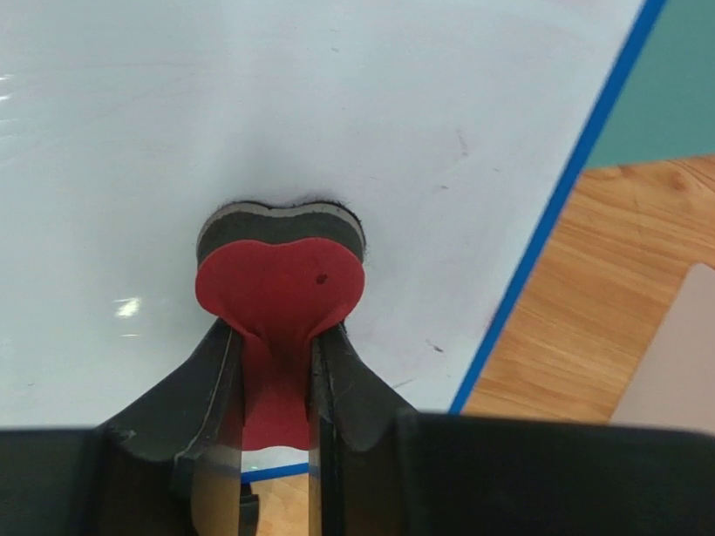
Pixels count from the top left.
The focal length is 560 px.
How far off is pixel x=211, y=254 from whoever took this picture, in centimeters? approx. 11.2 centimeters
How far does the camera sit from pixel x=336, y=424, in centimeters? approx. 7.8 centimeters
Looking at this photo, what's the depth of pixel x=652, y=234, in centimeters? approx. 28.0 centimeters
